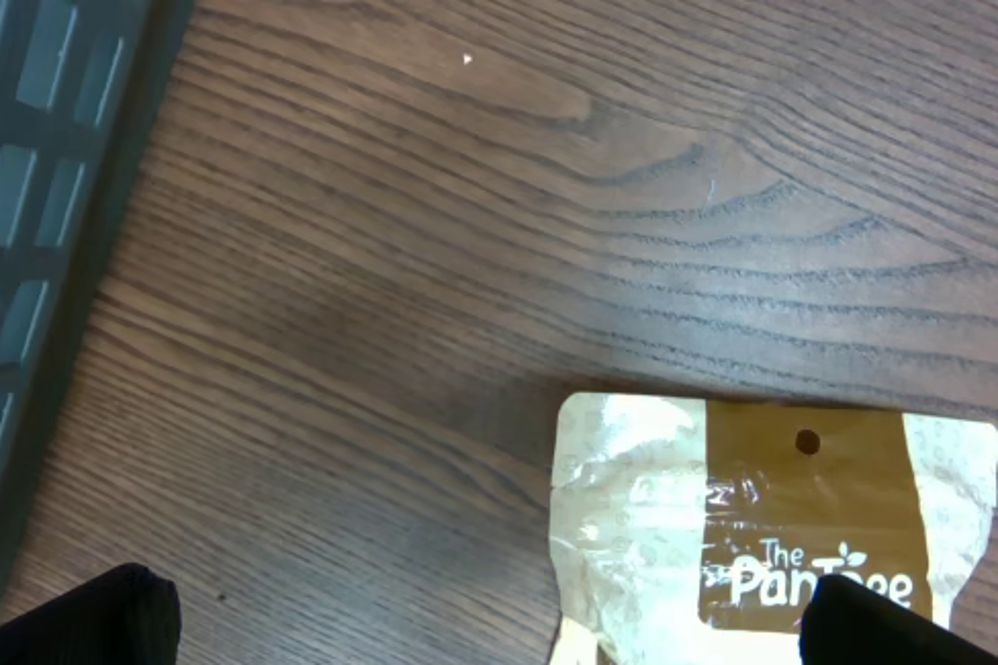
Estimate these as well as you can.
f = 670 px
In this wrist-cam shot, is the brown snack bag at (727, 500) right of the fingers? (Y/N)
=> Y
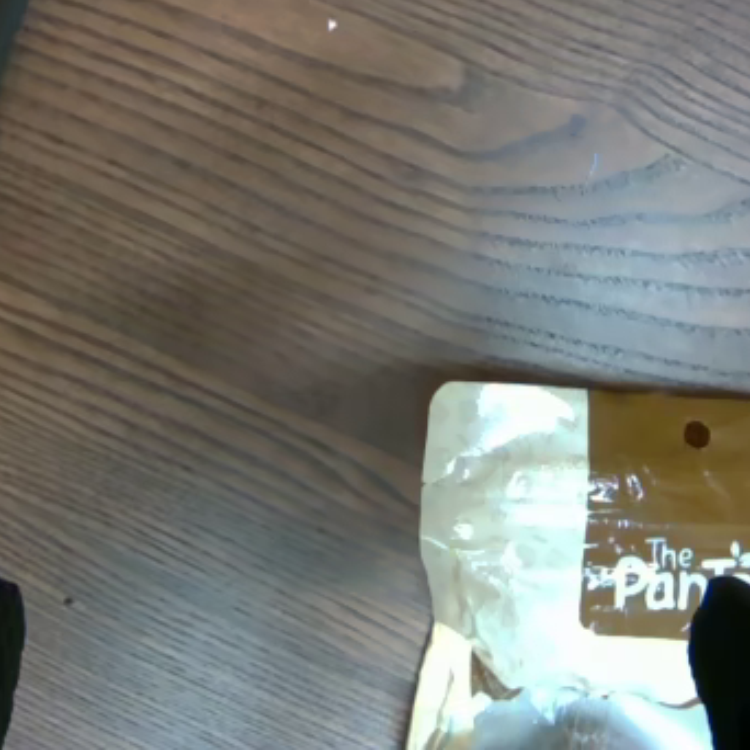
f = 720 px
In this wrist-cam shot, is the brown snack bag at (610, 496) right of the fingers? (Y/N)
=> Y
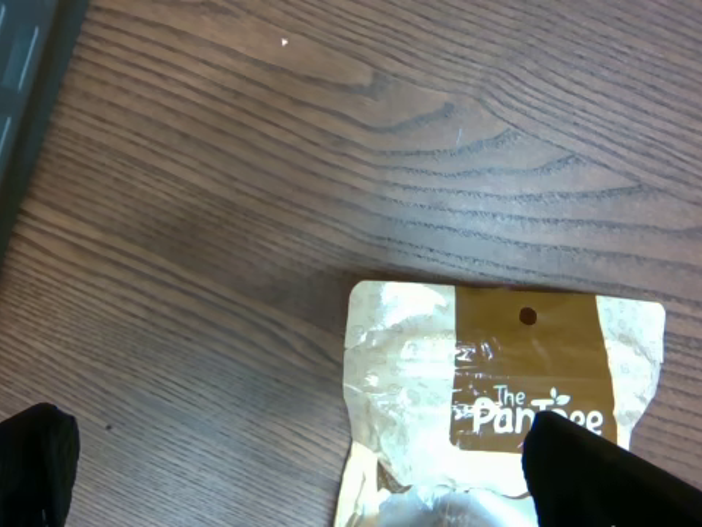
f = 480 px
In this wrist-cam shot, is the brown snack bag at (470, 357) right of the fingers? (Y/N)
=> Y
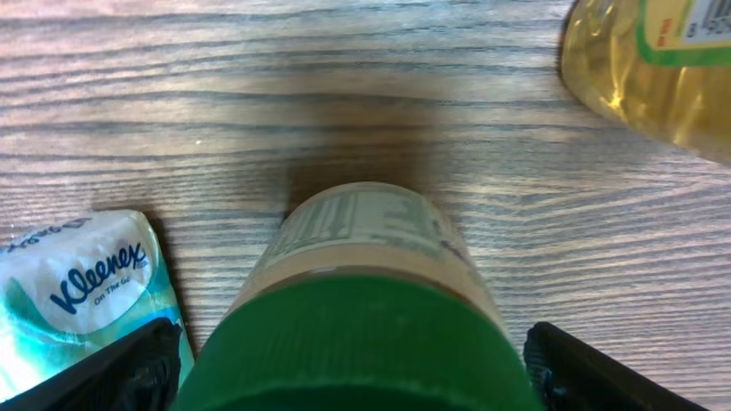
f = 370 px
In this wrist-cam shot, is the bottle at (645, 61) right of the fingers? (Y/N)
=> Y
